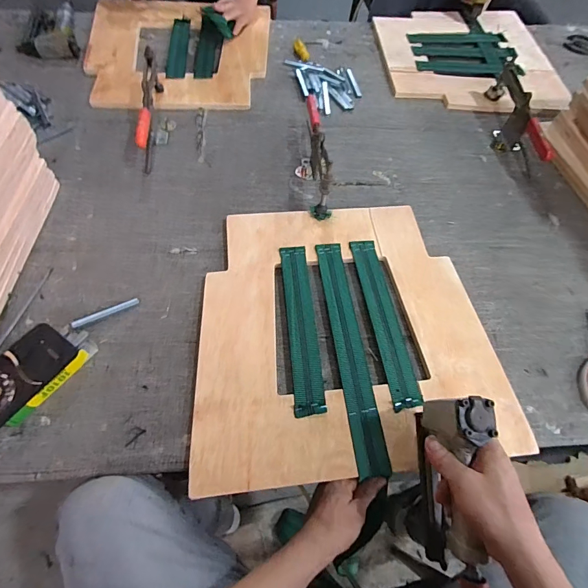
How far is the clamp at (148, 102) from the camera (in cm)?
77.2
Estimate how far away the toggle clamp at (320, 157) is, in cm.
73.2
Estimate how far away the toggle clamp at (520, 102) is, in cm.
83.2
